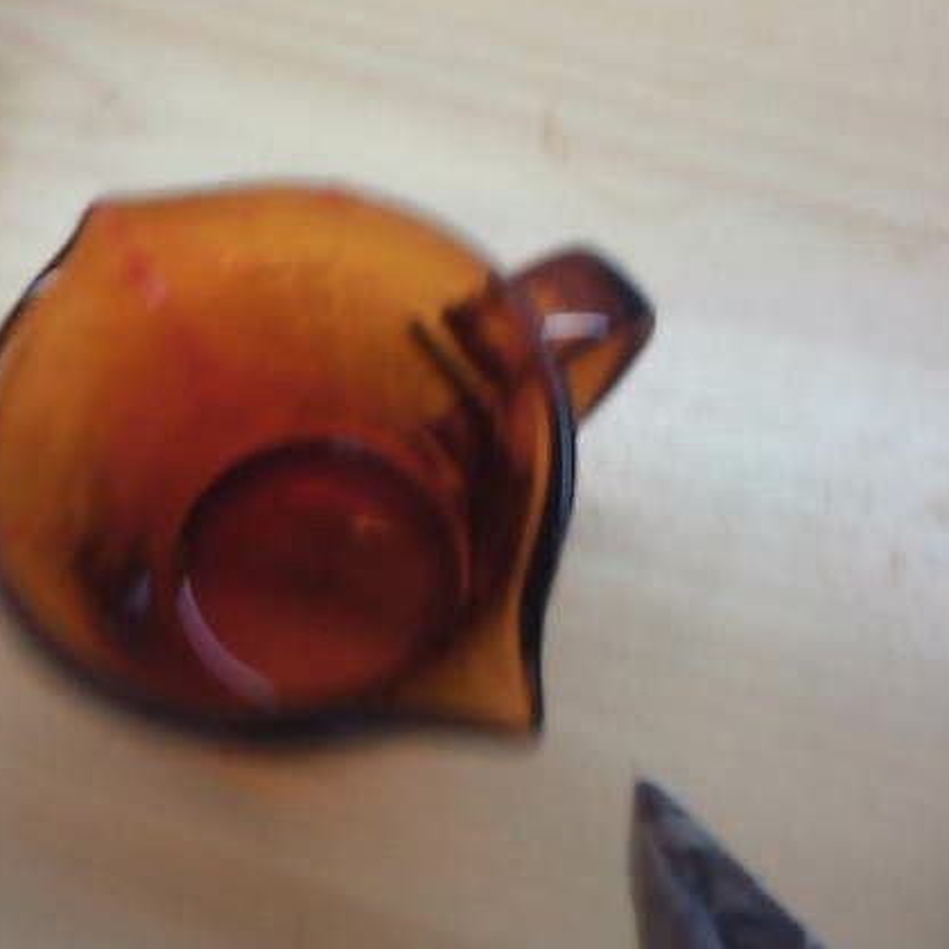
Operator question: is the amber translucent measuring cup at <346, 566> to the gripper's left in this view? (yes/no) no
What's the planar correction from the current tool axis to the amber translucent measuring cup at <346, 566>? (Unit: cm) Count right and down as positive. [1.1, 2.0]
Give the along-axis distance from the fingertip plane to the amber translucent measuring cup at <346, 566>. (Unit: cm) 5.8
